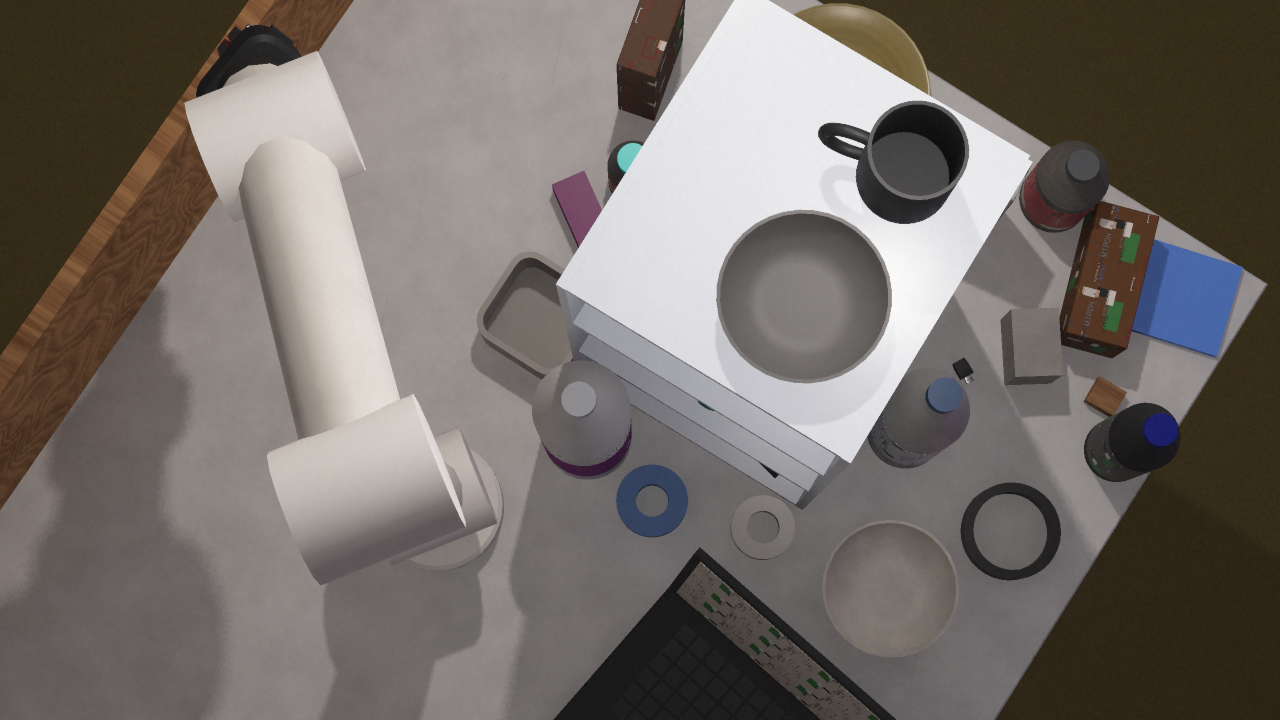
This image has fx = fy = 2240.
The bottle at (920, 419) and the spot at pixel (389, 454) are 0.7 meters apart.
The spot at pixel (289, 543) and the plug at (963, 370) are 0.7 meters apart.
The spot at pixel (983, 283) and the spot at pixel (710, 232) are 0.6 meters apart.
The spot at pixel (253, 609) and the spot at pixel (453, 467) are 0.3 meters apart.
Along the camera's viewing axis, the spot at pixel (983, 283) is 2.2 meters out.
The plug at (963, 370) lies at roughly 2.2 meters from the camera.
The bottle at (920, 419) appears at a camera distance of 2.0 meters.
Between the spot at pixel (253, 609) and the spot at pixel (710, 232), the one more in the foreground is the spot at pixel (710, 232).
